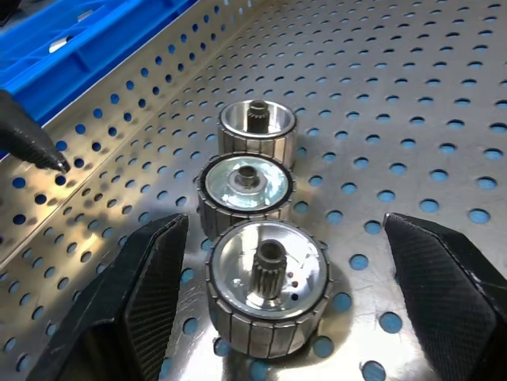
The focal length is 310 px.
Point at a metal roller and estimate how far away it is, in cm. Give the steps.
Position in the image: (268, 283)
Endpoints: (263, 221), (274, 357)
Size in the image = √((274 − 263)² + (357 − 221)²) = 136 px
Real size ≈ 4.1 cm
Distance from the camera = focal length × real size ÷ size in the image = 310 × 4.1 ÷ 136 = 9.3 cm
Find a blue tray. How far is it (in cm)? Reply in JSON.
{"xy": [97, 33], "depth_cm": 20.2}
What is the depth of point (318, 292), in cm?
8.7
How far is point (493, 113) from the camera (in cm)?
13.5
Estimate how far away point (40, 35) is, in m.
0.36
